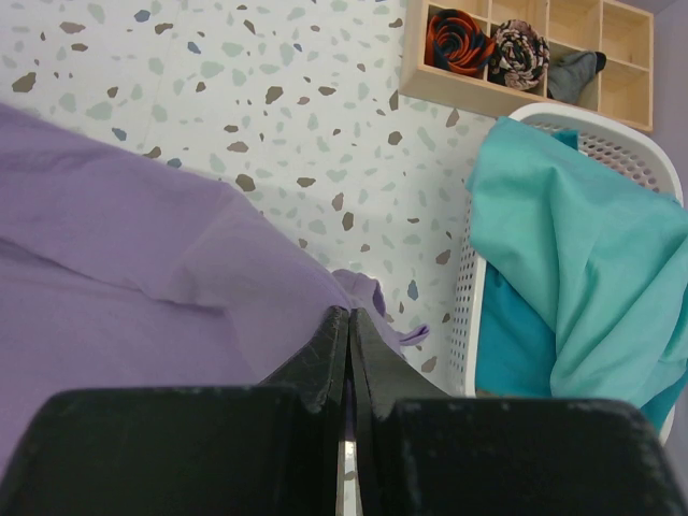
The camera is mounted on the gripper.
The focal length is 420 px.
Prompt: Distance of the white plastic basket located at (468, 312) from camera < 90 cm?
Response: Yes

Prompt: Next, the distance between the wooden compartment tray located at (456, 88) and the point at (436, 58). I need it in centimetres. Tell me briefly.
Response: Just about 4.1 cm.

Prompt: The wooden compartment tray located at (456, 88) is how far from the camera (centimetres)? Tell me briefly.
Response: Roughly 46.2 cm.

